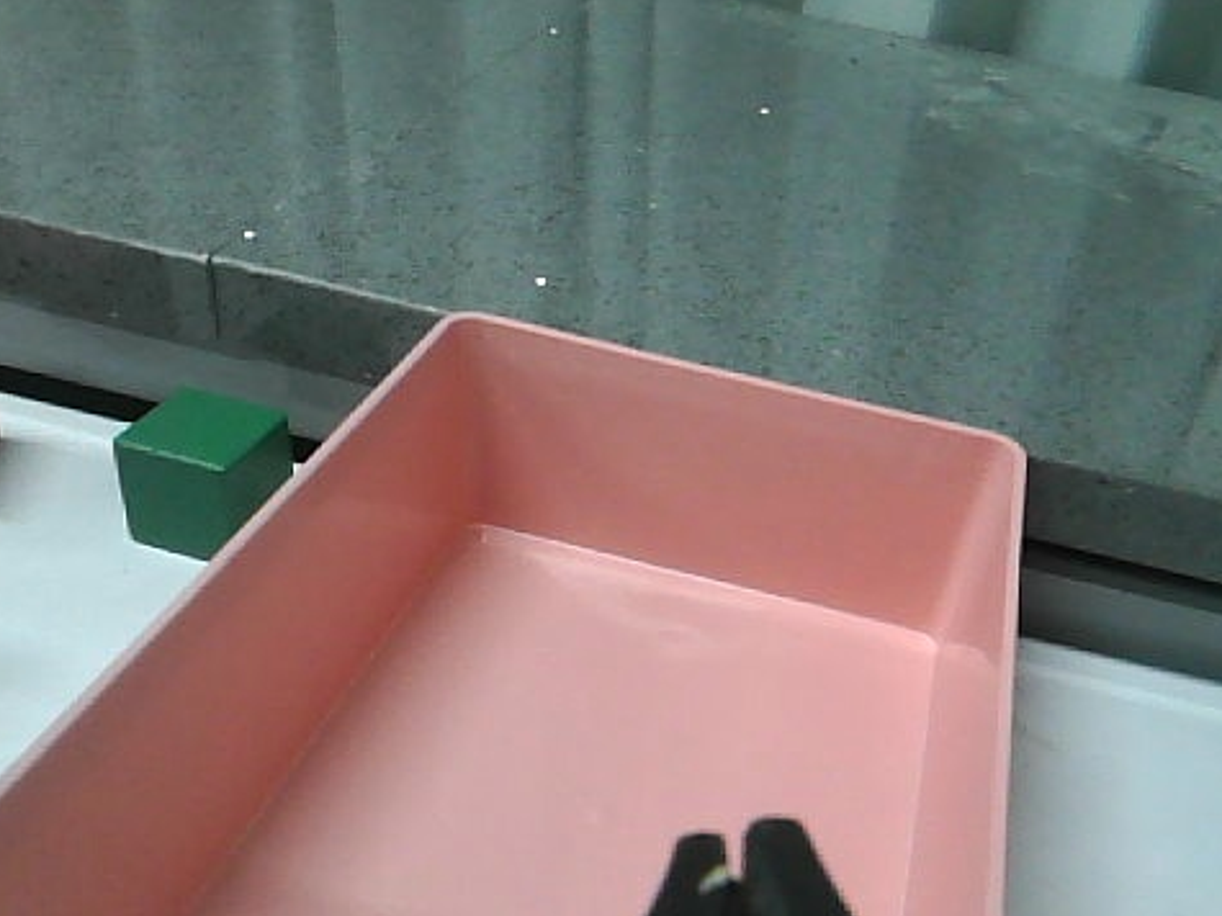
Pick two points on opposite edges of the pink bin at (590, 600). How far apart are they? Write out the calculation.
Actual size ≈ 24.8 cm
Edge pixels: (34, 749), (1003, 797)
Apparent size = √((1003 - 34)² + (797 - 749)²) = 970 px
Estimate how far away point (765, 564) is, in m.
0.55
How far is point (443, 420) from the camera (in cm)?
50.5
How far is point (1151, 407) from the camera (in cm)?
55.8
